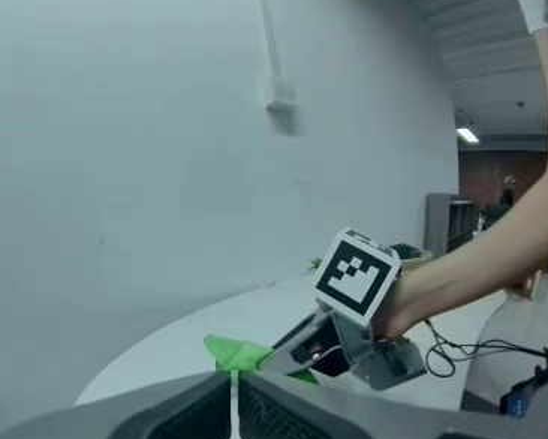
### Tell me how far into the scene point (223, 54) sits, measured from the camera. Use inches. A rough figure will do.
Roughly 23 in from the viewpoint.

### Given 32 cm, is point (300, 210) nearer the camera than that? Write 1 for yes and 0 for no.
0

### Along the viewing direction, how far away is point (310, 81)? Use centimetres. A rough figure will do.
78 cm or so.

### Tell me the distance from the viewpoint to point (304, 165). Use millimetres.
The camera is 768 mm from point (304, 165).

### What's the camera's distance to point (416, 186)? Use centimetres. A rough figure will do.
Somewhere near 129 cm.

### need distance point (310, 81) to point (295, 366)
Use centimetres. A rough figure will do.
It comes to 87 cm.

